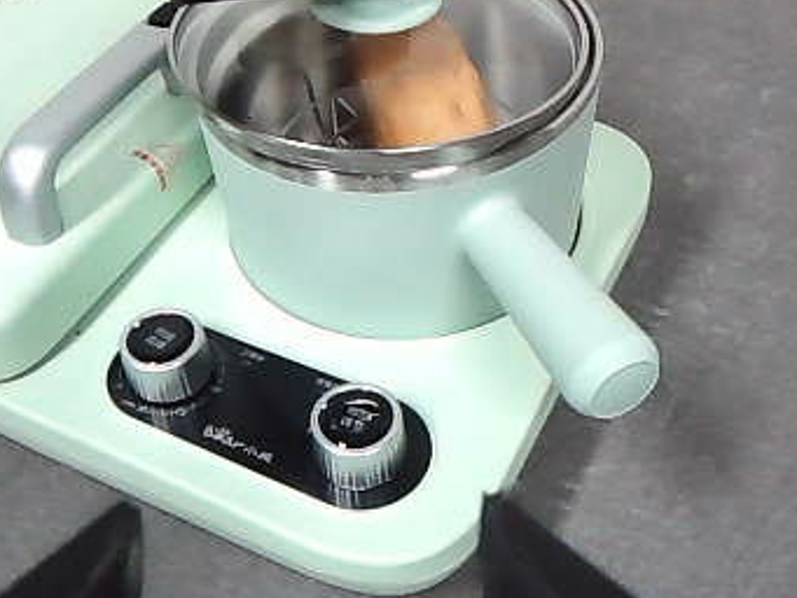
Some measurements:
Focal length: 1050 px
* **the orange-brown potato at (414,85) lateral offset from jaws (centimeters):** 4.1 right
